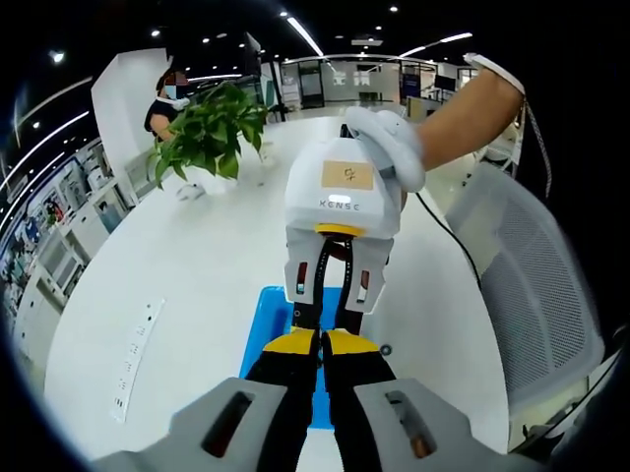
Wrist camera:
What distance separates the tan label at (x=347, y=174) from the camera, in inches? 3.9 inches
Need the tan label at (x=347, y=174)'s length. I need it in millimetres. 25 millimetres
